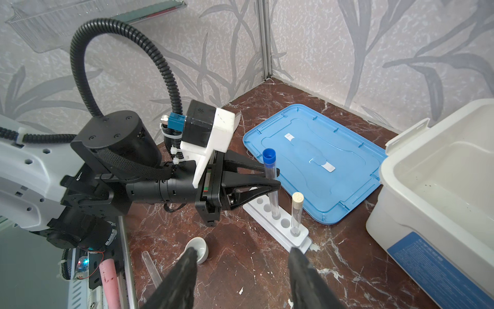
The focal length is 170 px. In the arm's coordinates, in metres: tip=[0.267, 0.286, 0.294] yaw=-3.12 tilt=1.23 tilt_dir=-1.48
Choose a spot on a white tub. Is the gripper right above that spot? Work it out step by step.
White tub: at (431, 220)
Spot straight below the gripper: (272, 306)
Error right in the picture ≈ 0.185 m
Error up in the picture ≈ 0.049 m
Picture right, in the arm's axes = (cos(yaw), sin(yaw)) = (cos(-3.12), sin(-3.12)) = (-1.000, -0.022)
Picture up, in the arm's axes = (-sin(yaw), cos(yaw)) = (0.022, -1.000)
Move = error right × picture right + error up × picture up = 0.185 × (-1.000, -0.022) + 0.049 × (0.022, -1.000) = (-0.184, -0.053) m
New position = tip + move = (0.267, 0.286) + (-0.184, -0.053) = (0.083, 0.233) m
Distance to move = √((-0.184)² + (-0.053)²) = 0.191 m
Lined up (within 0.02 m)? 0.191 ≥ 0.02, so no
